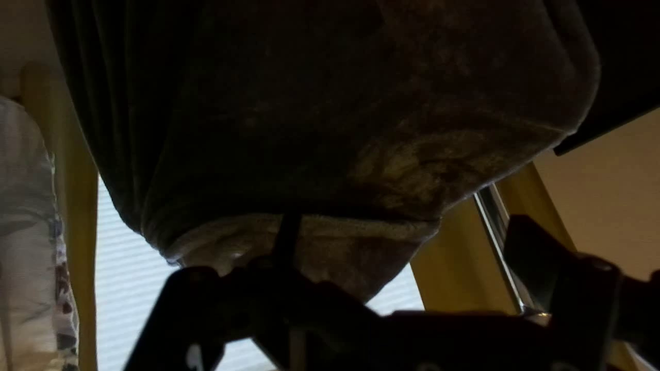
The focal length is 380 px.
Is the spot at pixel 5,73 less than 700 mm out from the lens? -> no
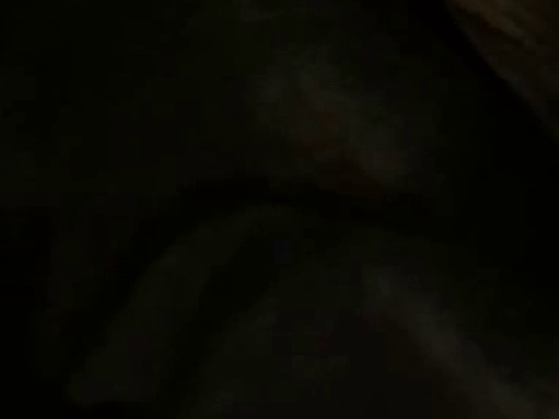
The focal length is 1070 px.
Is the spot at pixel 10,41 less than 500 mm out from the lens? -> yes
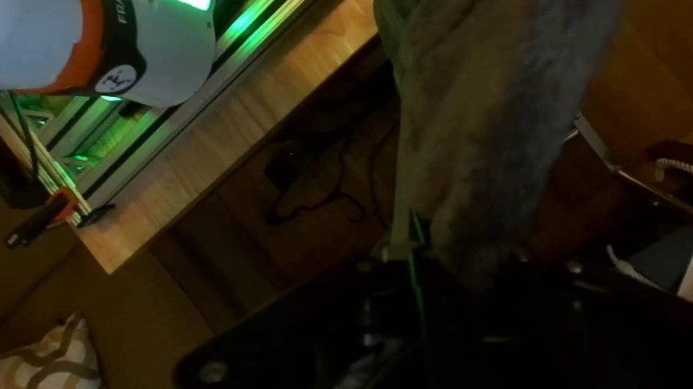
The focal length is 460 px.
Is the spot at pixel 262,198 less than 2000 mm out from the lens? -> yes
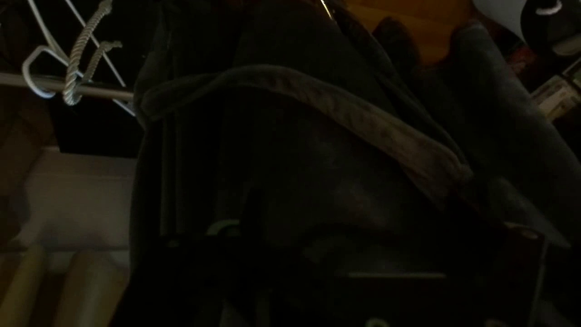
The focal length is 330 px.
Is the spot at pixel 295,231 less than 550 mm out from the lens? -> yes
